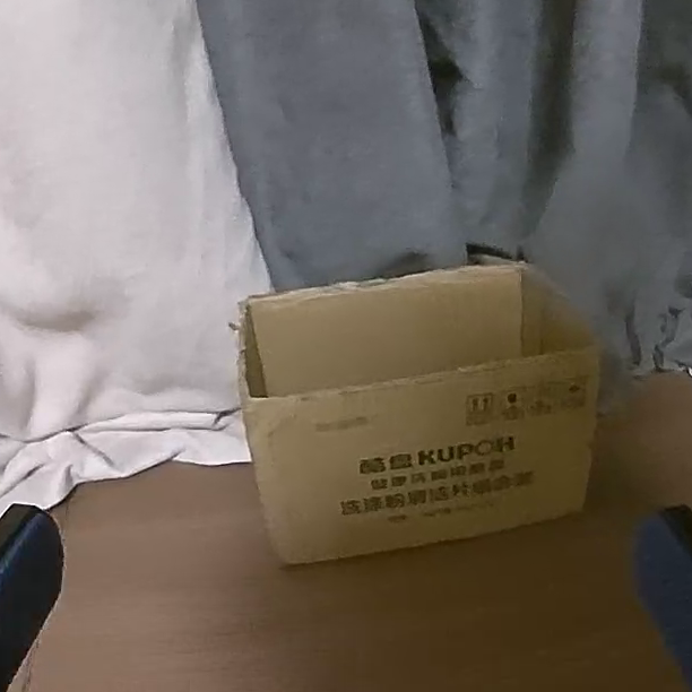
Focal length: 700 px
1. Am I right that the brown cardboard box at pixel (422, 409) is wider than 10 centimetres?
Yes.
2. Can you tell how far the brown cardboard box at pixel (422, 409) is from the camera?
Roughly 0.423 metres from the viewpoint.
